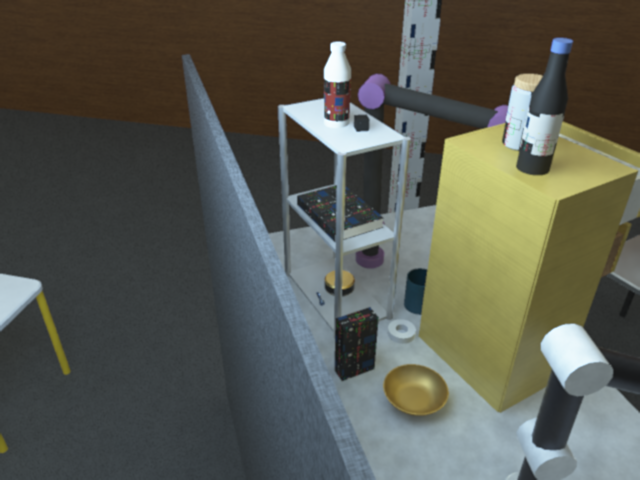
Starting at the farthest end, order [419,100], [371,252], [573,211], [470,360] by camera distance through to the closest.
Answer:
[371,252] > [419,100] > [470,360] > [573,211]

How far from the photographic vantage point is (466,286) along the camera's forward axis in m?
1.228

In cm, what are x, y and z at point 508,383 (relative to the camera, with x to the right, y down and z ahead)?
(40.1, 30.5, 120.5)

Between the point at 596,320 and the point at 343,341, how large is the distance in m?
1.817

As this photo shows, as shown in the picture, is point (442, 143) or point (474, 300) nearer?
point (474, 300)

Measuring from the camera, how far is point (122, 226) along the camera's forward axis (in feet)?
10.661

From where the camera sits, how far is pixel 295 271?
65.73 inches

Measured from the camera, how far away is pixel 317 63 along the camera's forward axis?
390.0 cm

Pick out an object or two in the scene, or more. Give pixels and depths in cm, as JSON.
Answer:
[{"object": "bowl", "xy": [415, 389], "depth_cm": 130.8}, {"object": "book", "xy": [325, 212], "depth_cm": 140.4}]

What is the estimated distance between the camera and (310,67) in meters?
3.928

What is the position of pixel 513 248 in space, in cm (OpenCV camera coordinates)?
(36.6, 1.6, 107.2)

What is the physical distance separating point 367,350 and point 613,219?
587mm

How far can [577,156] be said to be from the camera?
42.99 inches

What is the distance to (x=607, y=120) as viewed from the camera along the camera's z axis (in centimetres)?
365.0

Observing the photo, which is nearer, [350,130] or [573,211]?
[573,211]

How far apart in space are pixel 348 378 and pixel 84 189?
283.5 cm

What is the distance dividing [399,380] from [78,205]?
2745 mm

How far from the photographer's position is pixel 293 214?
3363 millimetres
